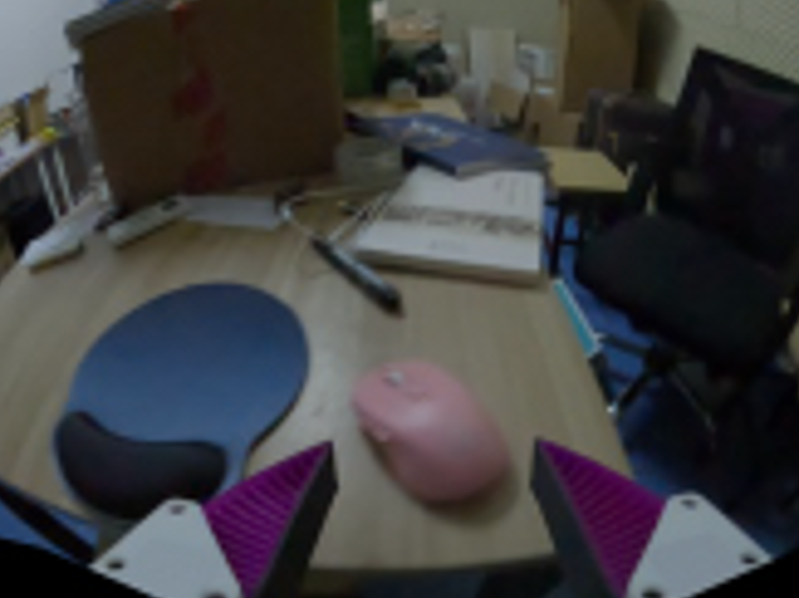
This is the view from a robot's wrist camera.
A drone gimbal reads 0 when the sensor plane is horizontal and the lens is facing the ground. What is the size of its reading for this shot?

51 degrees

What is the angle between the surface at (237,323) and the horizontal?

1 degree

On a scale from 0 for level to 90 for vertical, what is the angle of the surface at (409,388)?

11 degrees

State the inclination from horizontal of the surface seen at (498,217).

2 degrees

